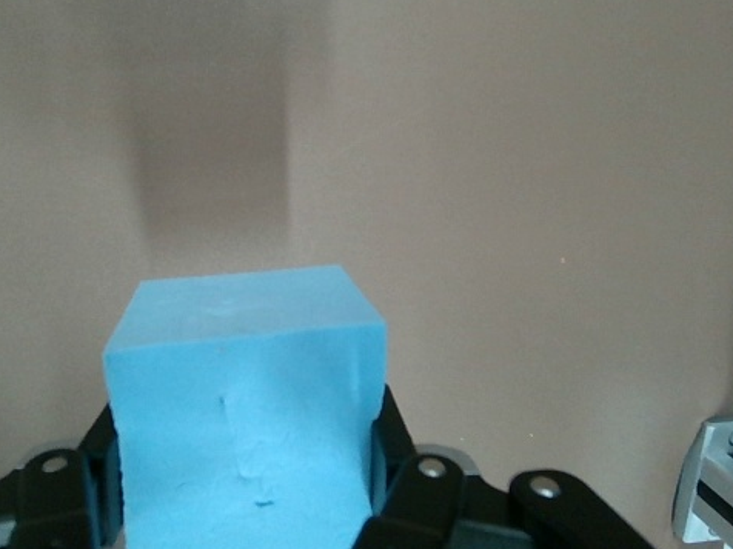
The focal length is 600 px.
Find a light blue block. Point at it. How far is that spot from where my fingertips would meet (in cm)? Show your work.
Where the fingertips would meet: pixel (255, 431), depth ≈ 16.4 cm
Light blue block: pixel (245, 377), depth ≈ 12.9 cm
Ahead = object depth − fingertip depth = 12.9 − 16.4 = -3.5 cm
Right of the fingertips ≈ 0.0 cm
Down from the fingertips ≈ -2.5 cm
Straight-line distance = √(ahead² + right² + down²) = √((-3.5)² + 0.0² + (-2.5)²) = 4.3 cm
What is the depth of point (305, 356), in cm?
13.0
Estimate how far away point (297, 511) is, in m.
0.134
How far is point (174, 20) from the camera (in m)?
0.243
